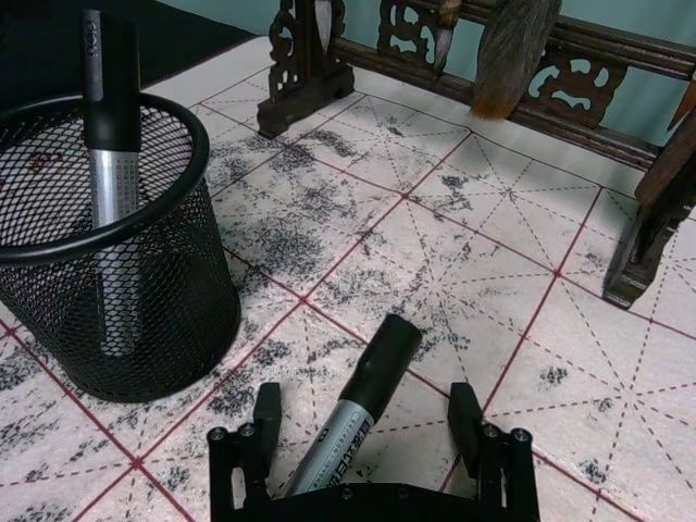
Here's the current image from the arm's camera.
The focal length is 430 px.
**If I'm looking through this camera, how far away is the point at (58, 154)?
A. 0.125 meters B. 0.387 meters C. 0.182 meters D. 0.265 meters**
C. 0.182 meters

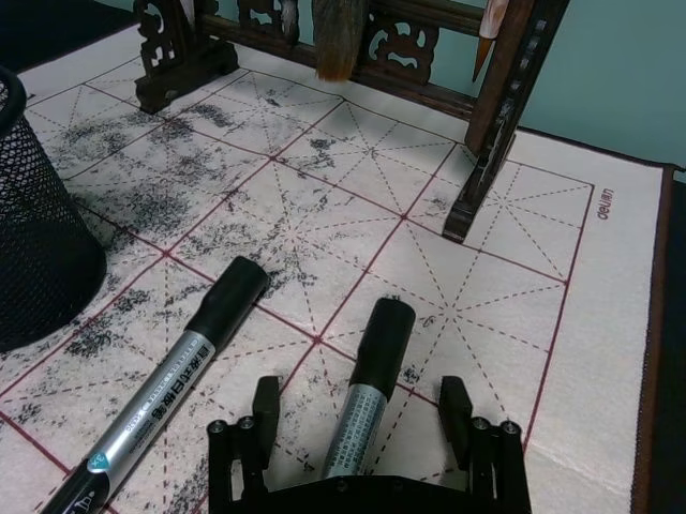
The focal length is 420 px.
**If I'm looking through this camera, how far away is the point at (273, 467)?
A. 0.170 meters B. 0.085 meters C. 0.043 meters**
A. 0.170 meters

